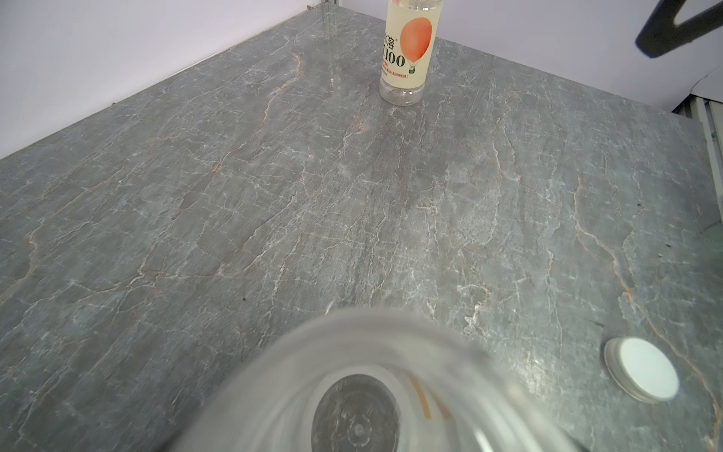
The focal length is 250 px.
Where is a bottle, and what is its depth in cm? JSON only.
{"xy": [412, 16], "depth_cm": 28.4}
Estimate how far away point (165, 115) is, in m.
0.33
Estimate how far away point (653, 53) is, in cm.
13.5
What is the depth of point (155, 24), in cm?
37.7
